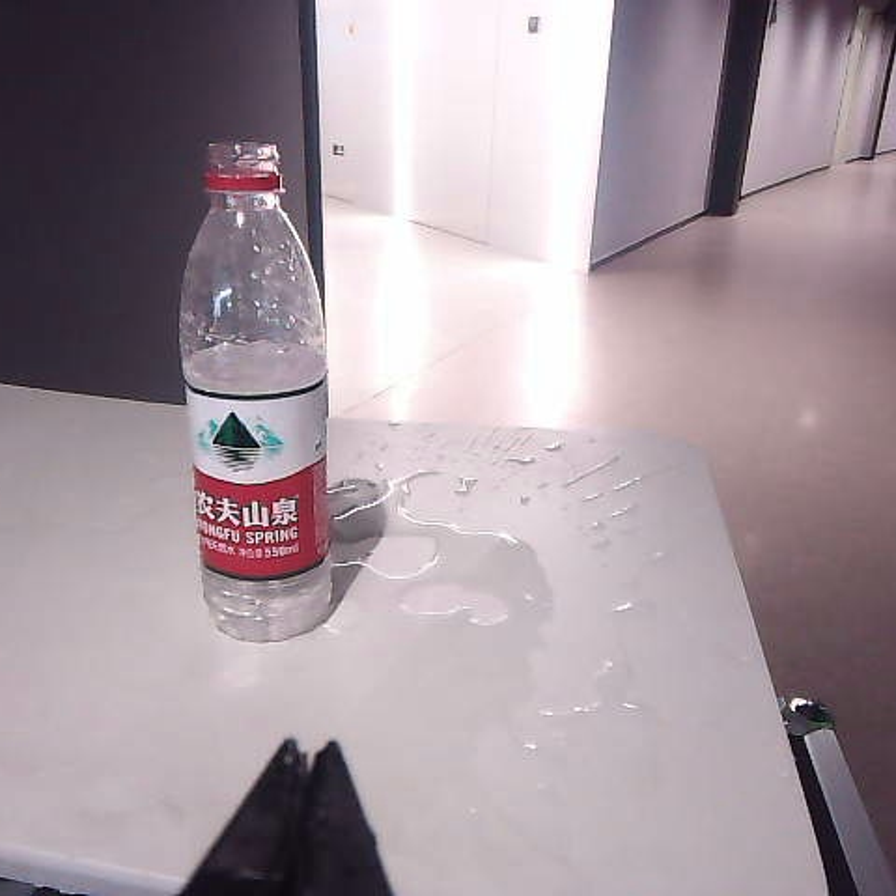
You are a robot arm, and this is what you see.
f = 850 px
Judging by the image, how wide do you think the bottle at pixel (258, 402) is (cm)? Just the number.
6.1
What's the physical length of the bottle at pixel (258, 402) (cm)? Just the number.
22.7
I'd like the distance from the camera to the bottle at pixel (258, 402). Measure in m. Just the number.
0.362
